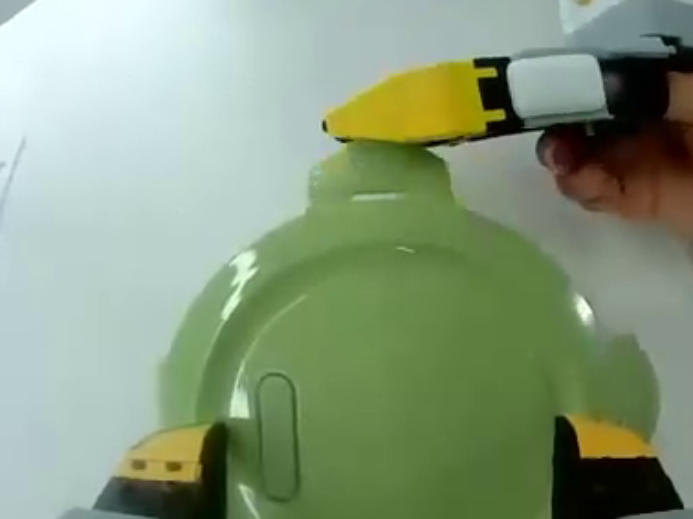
Is the camera more than 69 millimeters away from the green lid at (376, 420)? Return JSON.

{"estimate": true}

What's the distance between the surface at (637, 464) and the green lid at (376, 420) in mm? A rough figure will do. Return JSON.

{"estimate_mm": 81}

Would you say the surface at (263, 173) or the surface at (637, 464) is farther from the camera? Return JSON.

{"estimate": "surface at (263, 173)"}

I'm wondering how far the surface at (263, 173) is from the surface at (598, 169). Use mm. A rough figure will do. Return JSON.

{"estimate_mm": 189}

Tell me: the surface at (545, 283) or the surface at (96, 206), which is nearer the camera? Return JSON.

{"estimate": "surface at (545, 283)"}

The surface at (598, 169) vs the surface at (204, 408): how much deeper into the scene is the first in mm? A rough figure will do. Return JSON.

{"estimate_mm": 26}

I want to know how far the surface at (341, 457) is from the camera. Use mm. A rough figure will do. Return JSON.

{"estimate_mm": 112}

